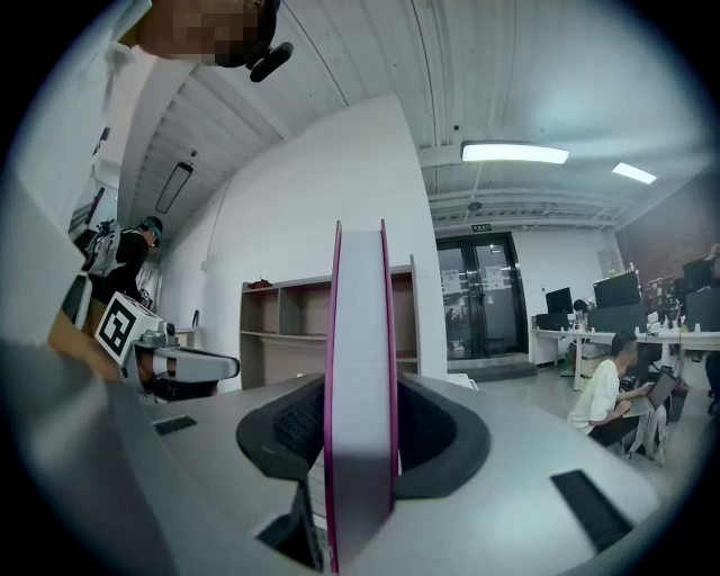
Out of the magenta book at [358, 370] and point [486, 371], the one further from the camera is point [486, 371].
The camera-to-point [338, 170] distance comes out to 89.4 centimetres.
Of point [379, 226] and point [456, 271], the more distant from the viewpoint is point [456, 271].
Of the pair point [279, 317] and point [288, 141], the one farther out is point [288, 141].
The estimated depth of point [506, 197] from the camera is 186.8 centimetres.
